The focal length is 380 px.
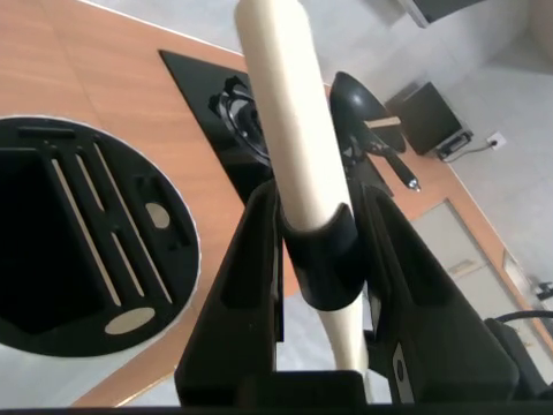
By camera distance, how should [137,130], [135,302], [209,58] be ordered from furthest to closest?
[209,58]
[137,130]
[135,302]

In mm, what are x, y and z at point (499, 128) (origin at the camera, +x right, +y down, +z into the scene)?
(1151, -408, 1878)

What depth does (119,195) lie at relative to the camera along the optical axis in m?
0.22

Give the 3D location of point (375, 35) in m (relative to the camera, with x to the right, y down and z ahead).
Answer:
(0.309, -0.538, 1.161)

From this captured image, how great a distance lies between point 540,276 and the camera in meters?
1.88

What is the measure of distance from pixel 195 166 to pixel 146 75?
0.632 feet

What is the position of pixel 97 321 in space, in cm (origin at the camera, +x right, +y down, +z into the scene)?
(-8.4, 5.3, 17.8)

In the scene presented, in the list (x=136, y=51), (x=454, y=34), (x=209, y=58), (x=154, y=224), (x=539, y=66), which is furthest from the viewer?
(x=539, y=66)

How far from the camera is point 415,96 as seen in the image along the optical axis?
1.75 meters

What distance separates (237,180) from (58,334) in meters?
0.54

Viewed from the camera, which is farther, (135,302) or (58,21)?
(58,21)

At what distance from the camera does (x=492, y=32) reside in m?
1.58

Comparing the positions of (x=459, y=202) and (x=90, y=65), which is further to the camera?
(x=459, y=202)

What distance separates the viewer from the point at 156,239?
0.23 metres

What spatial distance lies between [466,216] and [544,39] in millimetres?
858

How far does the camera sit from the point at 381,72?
140.7 cm

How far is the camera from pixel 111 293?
7.42 inches

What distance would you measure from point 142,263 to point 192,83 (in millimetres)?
619

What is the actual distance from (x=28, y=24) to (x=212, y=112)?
318mm

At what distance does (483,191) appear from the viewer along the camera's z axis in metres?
1.95

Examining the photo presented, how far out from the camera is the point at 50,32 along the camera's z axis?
55.4 cm

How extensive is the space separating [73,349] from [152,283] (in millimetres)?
51

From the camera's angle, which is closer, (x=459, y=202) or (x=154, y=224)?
(x=154, y=224)
